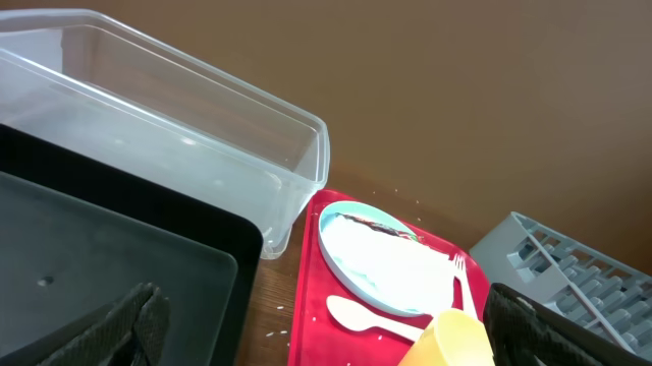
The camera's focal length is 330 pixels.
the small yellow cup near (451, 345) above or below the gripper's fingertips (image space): below
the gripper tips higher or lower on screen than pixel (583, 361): higher
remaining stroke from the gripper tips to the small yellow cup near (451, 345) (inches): 3.8
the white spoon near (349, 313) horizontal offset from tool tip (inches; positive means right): +0.9
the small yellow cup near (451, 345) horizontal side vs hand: right
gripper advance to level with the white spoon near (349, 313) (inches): 6.4
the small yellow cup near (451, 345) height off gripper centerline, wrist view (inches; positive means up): -5.6
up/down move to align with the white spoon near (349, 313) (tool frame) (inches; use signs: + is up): -7.2
